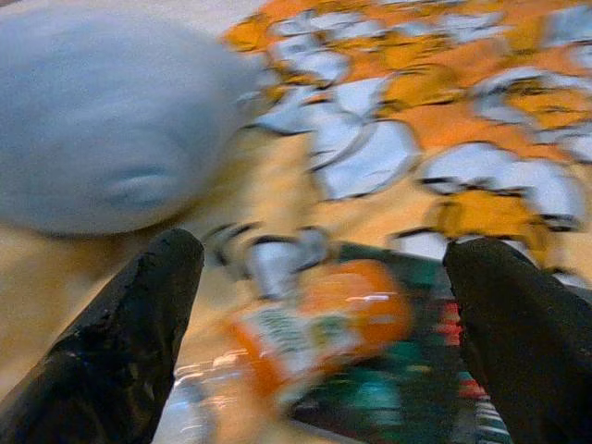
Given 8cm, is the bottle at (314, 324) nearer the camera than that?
no
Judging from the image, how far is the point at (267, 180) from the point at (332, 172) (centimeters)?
8.6cm
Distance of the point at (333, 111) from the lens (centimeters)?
44.9cm
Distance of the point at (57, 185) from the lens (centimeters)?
20.2cm
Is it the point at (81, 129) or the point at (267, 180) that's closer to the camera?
the point at (81, 129)
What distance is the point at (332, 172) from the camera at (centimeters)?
36.4cm
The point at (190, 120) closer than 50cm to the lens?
yes
